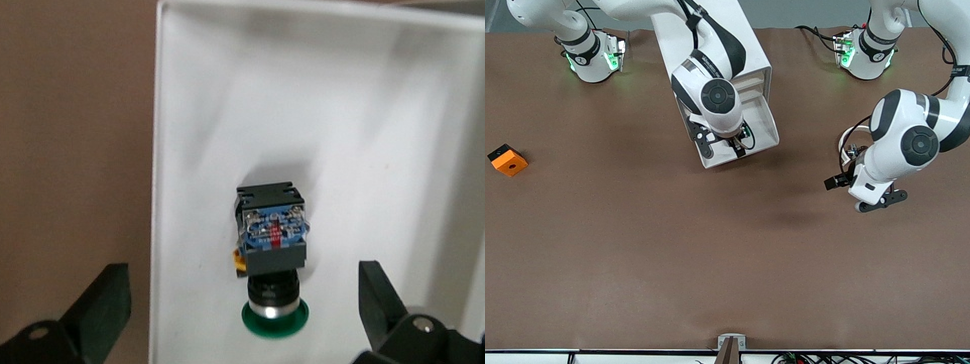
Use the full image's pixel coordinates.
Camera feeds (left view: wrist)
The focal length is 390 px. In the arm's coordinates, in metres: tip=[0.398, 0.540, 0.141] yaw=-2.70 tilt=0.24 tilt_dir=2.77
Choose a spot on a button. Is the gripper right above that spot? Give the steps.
Button: at (273, 260)
Going straight down, the gripper lands at: (236, 228)
Gap right in the image ≈ 0.016 m
Gap up in the image ≈ -0.013 m
Image right, in the arm's axes = (cos(yaw), sin(yaw)) = (cos(-2.70), sin(-2.70)) = (-0.904, -0.427)
Image up, in the arm's axes = (-sin(yaw), cos(yaw)) = (0.427, -0.904)
Move = gap right × image right + gap up × image up = 0.016 × (-0.904, -0.427) + (-0.013) × (0.427, -0.904) = (-0.020, 0.005) m
New position = tip + move = (0.398, 0.540) + (-0.020, 0.005) = (0.378, 0.545) m
Distance to move = √((-0.020)² + 0.005²) = 0.021 m
Lined up (within 0.02 m)? 0.021 ≥ 0.02, so no
